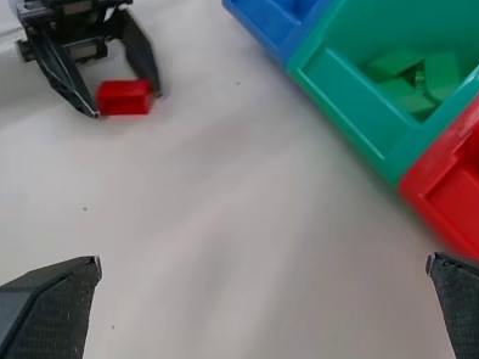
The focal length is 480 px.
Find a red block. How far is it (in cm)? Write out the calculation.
Location: (119, 97)
Edge pixels: (96, 97), (152, 97)
Size in the image = 152 - 96 = 56 px
Physical size ≈ 3.4 cm
Distance from the camera = focal length * physical size / size in the image = 480 * 3.4 / 56 = 29.1 cm
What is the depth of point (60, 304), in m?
0.080
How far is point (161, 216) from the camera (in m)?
0.261
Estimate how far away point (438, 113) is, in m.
0.209
